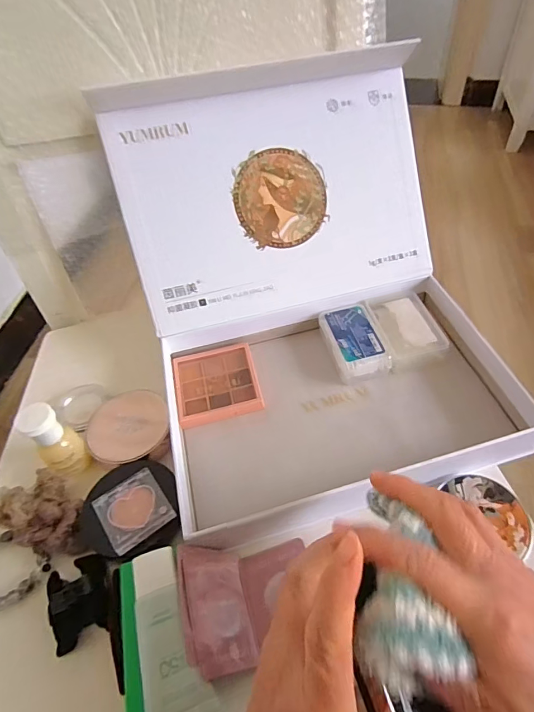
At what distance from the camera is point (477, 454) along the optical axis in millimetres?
347

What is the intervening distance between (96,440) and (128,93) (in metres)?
0.30

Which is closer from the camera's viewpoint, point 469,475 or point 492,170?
point 469,475

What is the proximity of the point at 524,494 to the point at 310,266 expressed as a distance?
0.62 m

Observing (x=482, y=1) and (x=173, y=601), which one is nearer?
(x=173, y=601)

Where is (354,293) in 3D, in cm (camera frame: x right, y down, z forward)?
(9.2, -6.6, 44.1)

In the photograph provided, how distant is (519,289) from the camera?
1.03m

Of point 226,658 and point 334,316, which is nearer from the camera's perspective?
point 226,658

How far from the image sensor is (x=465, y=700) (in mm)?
173

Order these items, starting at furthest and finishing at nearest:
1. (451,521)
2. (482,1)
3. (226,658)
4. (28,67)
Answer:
1. (482,1)
2. (28,67)
3. (226,658)
4. (451,521)

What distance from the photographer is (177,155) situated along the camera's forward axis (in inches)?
15.70

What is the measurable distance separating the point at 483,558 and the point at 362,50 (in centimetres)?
42.3

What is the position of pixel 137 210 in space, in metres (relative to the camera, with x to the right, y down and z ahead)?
(-0.116, -0.132, 0.400)

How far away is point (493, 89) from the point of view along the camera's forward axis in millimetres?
1454

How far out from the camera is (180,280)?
417 mm

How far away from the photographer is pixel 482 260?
1108mm

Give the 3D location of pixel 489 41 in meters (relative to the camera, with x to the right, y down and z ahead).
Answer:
(0.748, -1.055, 1.376)

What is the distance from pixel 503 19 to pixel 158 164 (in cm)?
157.0

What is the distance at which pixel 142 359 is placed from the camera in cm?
49.3

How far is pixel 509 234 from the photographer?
1.15 metres

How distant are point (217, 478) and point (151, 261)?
206mm

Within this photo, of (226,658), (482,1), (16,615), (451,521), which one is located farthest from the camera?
(482,1)

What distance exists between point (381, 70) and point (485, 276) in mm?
810
